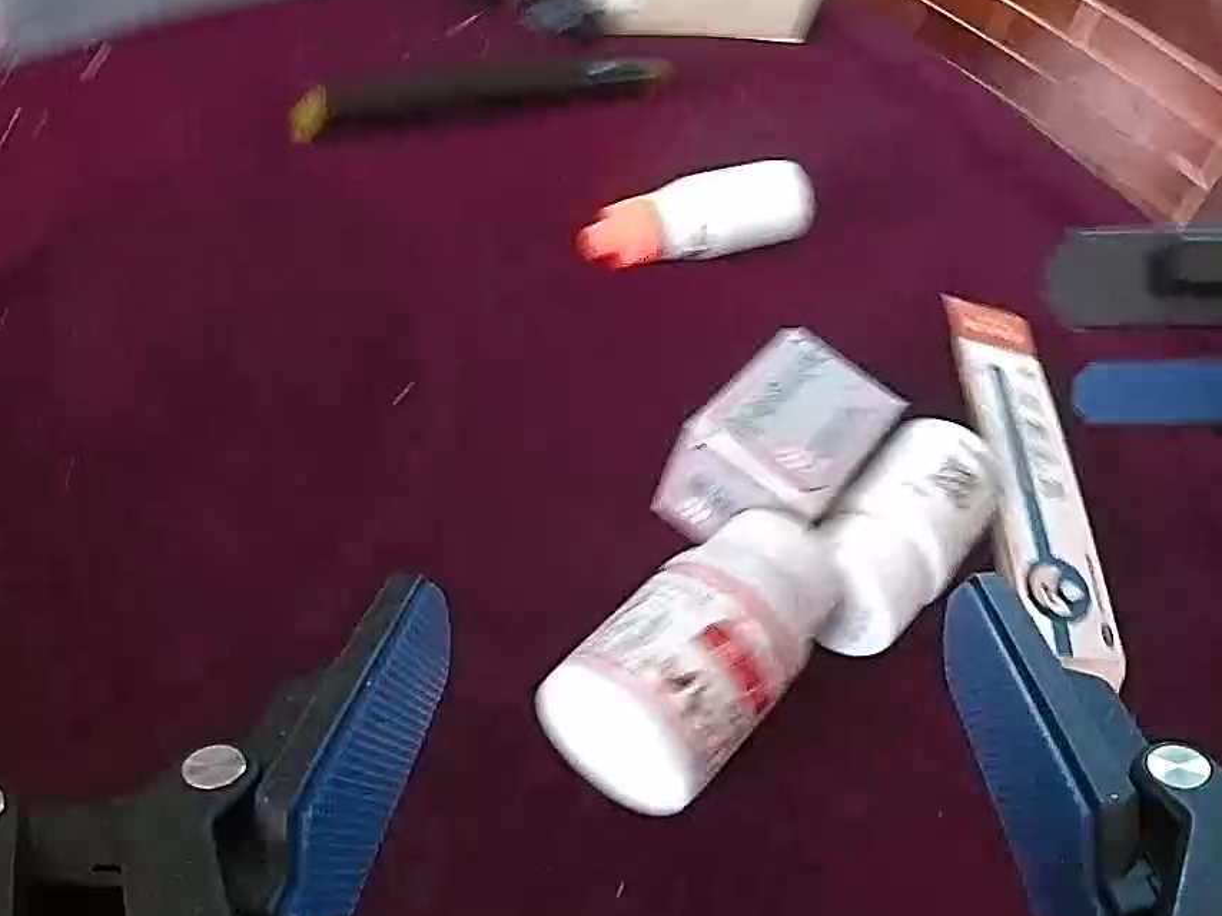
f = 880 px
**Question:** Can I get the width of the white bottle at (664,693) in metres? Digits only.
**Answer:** 0.034

